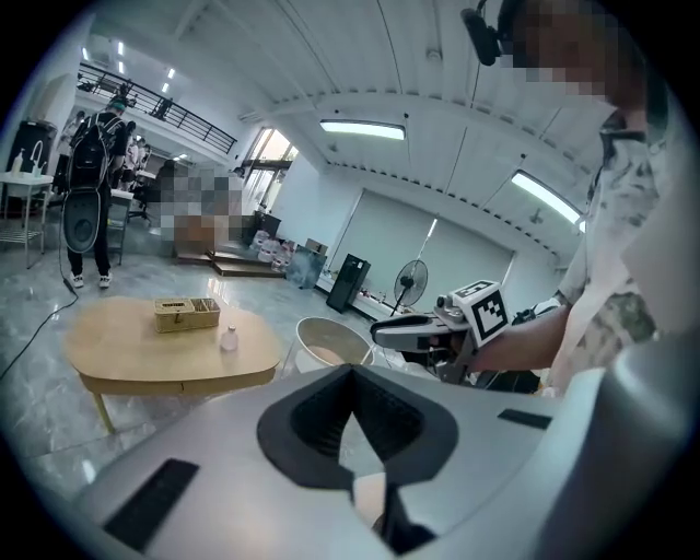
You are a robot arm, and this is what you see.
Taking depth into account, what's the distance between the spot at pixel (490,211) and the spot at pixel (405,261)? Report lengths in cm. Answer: 208.1cm.
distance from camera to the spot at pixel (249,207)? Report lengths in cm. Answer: 509.0cm.
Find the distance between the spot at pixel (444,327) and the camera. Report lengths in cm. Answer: 20.3cm.
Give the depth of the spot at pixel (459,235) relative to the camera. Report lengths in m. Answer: 3.107m.
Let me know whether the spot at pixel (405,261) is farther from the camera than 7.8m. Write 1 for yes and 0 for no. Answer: 0
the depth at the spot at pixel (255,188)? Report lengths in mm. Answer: 5160mm.
